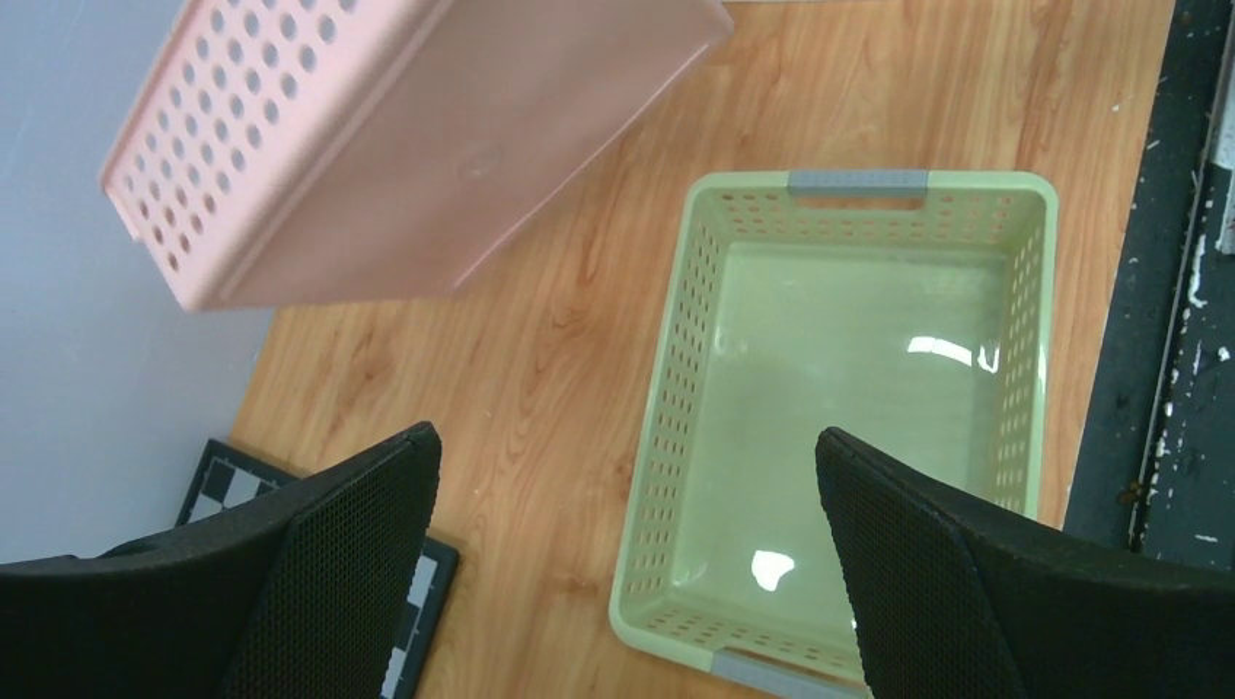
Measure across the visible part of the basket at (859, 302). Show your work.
Actual span ≈ 21.0 cm
Edge pixels: (651, 387), (1041, 459)
Span in pixels = √((1041 - 651)² + (459 - 387)²) = 397 px
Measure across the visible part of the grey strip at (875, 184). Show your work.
Actual span ≈ 7.7 cm
Edge pixels: (790, 184), (926, 184)
Span in pixels = 926 - 790 = 136 px
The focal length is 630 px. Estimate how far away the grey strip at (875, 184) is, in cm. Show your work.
Depth = focal length × actual span / span in pixels = 630 × 7.7 / 136 = 35.7 cm
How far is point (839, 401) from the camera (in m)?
0.426
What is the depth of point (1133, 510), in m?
0.361
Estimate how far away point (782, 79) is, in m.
0.499
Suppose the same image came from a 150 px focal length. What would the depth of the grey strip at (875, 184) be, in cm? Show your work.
Depth = focal length × actual span / span in pixels = 150 × 7.7 / 136 = 8.5 cm
